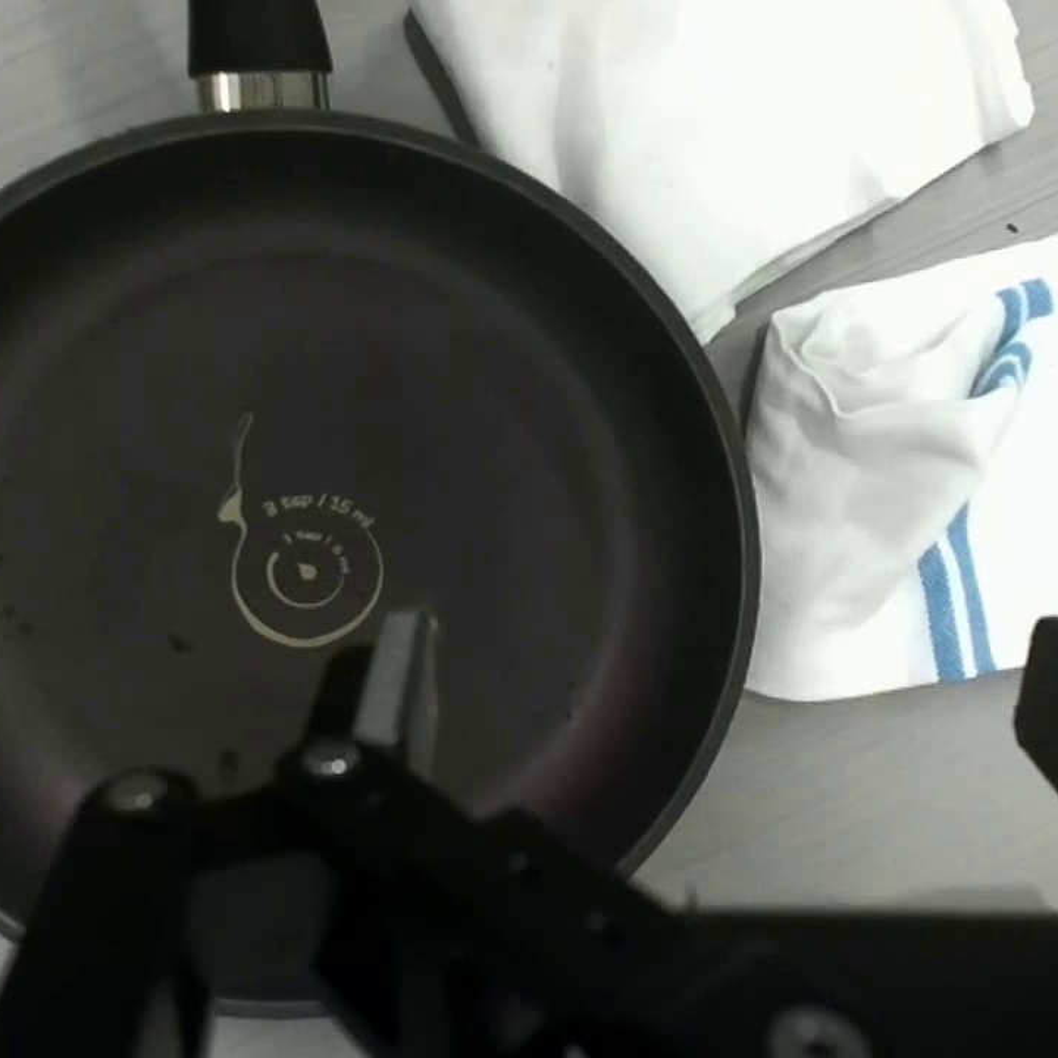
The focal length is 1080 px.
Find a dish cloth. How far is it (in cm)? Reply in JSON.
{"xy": [967, 504], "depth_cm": 41.1}
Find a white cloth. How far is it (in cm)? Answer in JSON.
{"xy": [732, 122], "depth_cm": 37.4}
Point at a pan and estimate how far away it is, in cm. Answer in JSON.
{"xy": [275, 391], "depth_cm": 39.6}
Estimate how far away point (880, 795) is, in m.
0.471
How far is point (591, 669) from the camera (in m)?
0.433
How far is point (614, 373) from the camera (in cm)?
39.1
